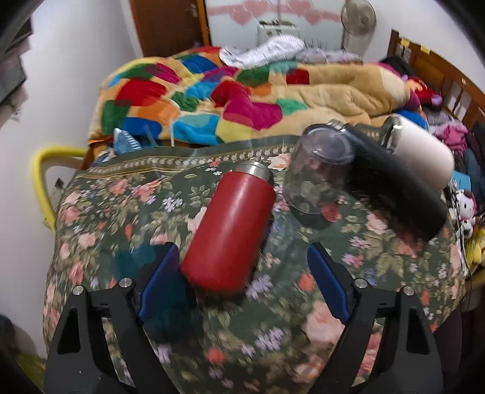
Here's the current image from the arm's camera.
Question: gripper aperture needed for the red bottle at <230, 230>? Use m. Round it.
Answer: 0.06 meters

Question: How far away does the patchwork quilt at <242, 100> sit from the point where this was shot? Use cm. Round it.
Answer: 44 centimeters

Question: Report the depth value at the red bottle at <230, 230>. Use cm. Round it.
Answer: 15 centimeters

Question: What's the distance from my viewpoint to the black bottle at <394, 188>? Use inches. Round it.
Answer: 6 inches

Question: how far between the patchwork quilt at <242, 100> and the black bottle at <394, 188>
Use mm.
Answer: 409 millimeters

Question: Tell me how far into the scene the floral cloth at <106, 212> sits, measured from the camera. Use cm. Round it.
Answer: 31 centimeters

